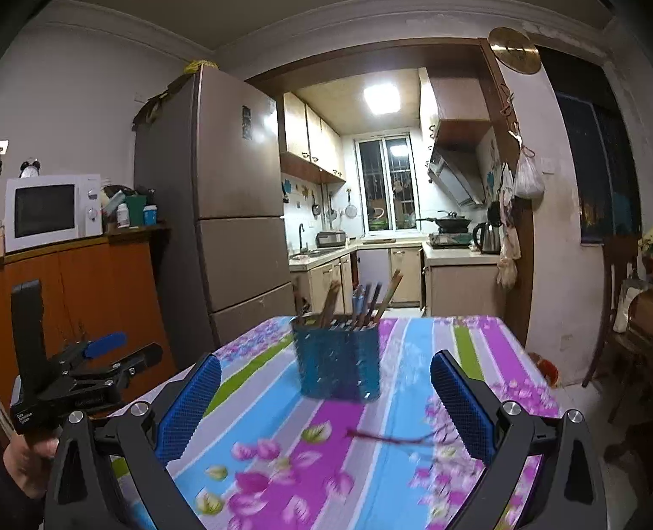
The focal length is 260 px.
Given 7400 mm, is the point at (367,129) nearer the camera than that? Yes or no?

Yes

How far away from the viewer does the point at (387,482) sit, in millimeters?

220 mm

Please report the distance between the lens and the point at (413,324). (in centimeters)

71.0 cm

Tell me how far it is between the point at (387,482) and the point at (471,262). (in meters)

1.463 m

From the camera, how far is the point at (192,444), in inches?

11.4 in

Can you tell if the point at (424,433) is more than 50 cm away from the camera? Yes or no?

No

